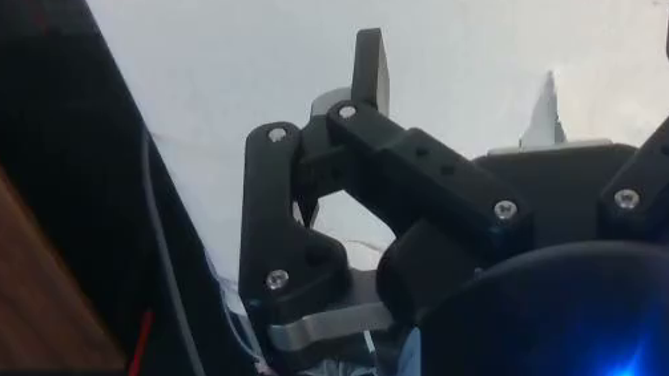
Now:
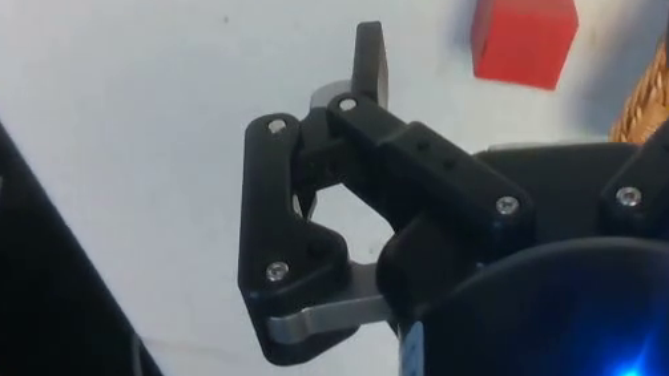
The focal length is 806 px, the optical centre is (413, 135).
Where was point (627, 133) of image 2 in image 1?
out of view
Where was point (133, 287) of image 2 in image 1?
[144, 75]
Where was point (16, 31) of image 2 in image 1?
out of view
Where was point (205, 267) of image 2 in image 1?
[214, 57]
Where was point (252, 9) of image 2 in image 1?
out of view
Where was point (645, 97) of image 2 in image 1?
out of view
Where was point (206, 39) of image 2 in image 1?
out of view
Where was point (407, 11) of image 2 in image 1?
out of view
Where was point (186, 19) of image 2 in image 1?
out of view
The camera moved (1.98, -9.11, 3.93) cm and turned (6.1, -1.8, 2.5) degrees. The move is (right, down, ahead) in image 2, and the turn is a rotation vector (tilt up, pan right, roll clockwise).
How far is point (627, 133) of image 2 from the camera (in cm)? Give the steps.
Match in image 1: out of view, so can't triangulate
Depth: about 47.8 cm
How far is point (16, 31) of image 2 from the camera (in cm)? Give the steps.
Match in image 1: out of view, so can't triangulate
Depth: about 51.1 cm
